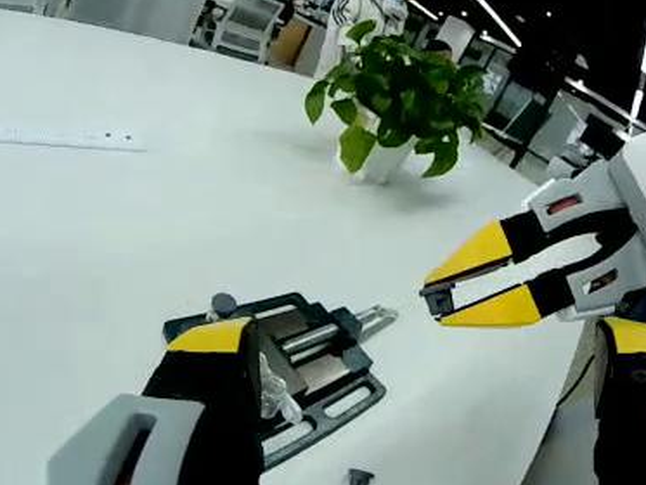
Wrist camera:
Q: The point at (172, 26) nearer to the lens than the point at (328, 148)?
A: No.
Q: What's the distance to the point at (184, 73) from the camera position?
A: 0.767 m or so.
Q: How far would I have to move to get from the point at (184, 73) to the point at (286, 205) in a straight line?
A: Around 0.504 m.
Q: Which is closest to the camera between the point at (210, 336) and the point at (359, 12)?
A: Closer: the point at (210, 336)
